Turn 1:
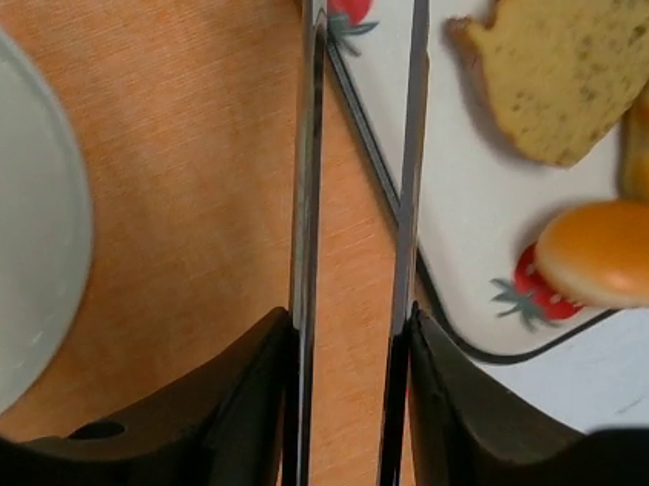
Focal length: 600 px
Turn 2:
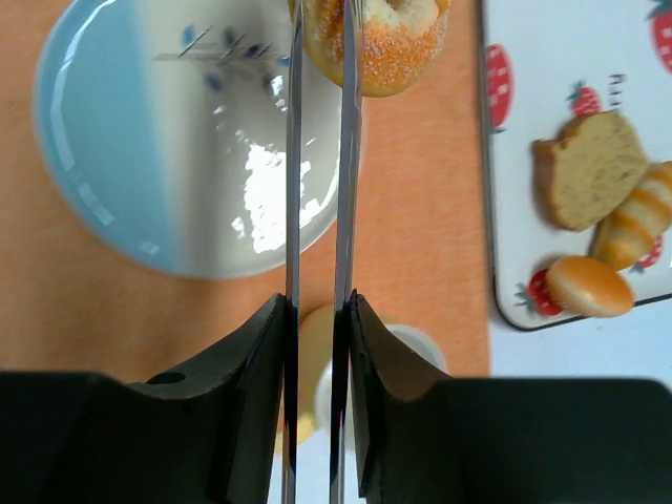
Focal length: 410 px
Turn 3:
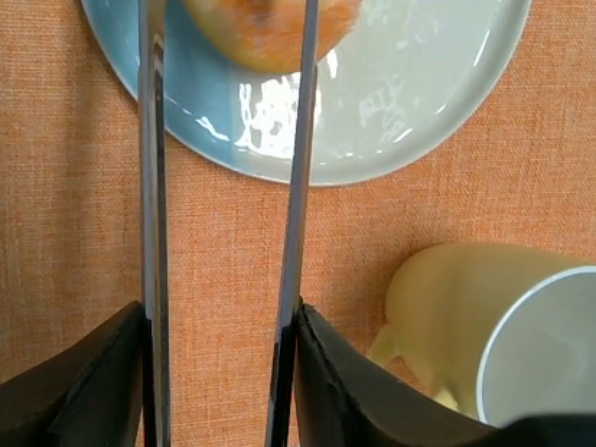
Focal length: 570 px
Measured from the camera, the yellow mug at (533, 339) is 9.8 in away.
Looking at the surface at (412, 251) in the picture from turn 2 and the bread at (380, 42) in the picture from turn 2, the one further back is the surface at (412, 251) in the picture from turn 2.
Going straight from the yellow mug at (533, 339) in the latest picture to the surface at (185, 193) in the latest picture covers 6.5 in.
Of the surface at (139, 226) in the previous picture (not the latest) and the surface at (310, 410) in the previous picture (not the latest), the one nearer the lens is the surface at (310, 410) in the previous picture (not the latest).
